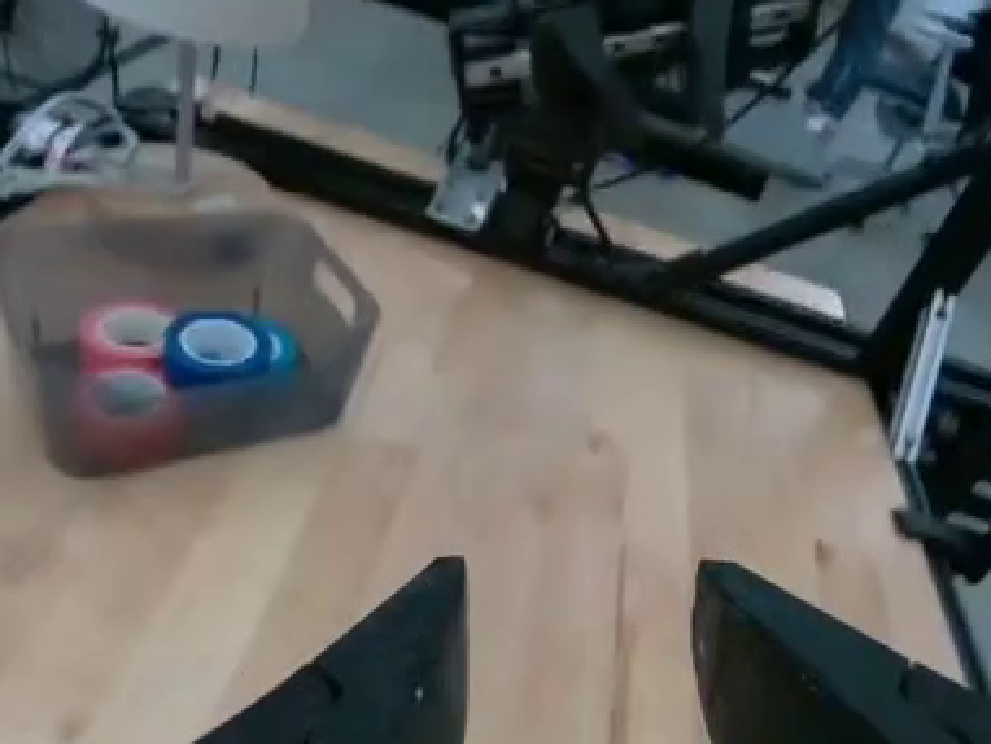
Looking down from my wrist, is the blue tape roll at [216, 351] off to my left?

Yes

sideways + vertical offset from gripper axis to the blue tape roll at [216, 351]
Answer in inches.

6.9 inches left and 2.5 inches down

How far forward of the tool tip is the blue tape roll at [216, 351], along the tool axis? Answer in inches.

Approximately 14.9 inches

